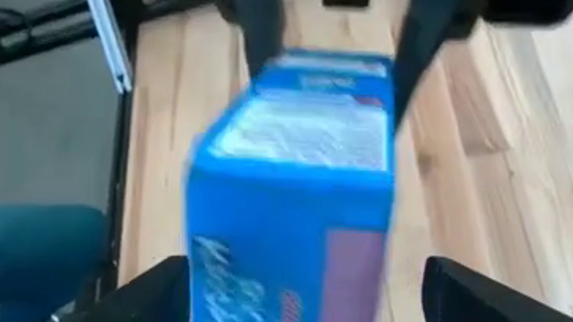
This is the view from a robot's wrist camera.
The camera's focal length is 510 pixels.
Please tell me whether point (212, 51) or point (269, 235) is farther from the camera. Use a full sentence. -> As for point (212, 51) and point (269, 235), the farther away is point (212, 51).
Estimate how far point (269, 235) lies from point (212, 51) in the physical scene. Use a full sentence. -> Taking depth into account, point (212, 51) and point (269, 235) are 57.2 centimetres apart.
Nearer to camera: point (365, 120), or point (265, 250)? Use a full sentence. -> Of the two, point (365, 120) and point (265, 250), the one nearest the camera is point (265, 250).
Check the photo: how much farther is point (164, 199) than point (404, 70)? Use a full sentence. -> Relative to the camera, point (164, 199) is deeper than point (404, 70) by 37.4 centimetres.
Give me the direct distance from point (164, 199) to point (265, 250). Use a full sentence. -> Measured in 3D, the distance from point (164, 199) to point (265, 250) is 47.6 centimetres.
